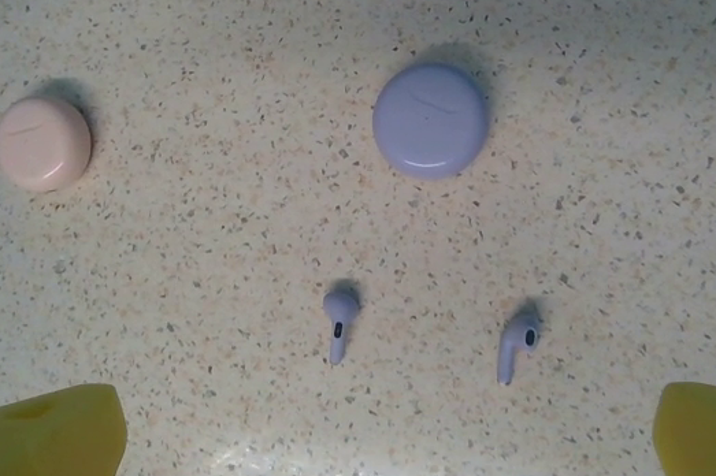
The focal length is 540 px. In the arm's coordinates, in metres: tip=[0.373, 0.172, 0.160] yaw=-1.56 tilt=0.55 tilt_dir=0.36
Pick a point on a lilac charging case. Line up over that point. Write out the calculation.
Lilac charging case: at (431, 121)
Where the gripper would land: (456, 308)
Gap right in the image ~ -0.006 m
Gap up in the image ~ 0.079 m
Image right, in the arm's axes = (cos(yaw), sin(yaw)) = (cos(-1.56), sin(-1.56)) = (0.011, -1.000)
Image up, in the arm's axes = (-sin(yaw), cos(yaw)) = (1.000, 0.011)
Move = gap right * image right + gap up * image up = -0.006 * (0.011, -1.000) + 0.079 * (1.000, 0.011) = (0.079, 0.007) m
New position = tip + move = (0.373, 0.172) + (0.079, 0.007) = (0.452, 0.179) m
Distance to move = sqrt(0.079**2 + 0.007**2) = 0.079 m
Lined up to begin with (within 0.02 m)? 0.079 >= 0.02, so no
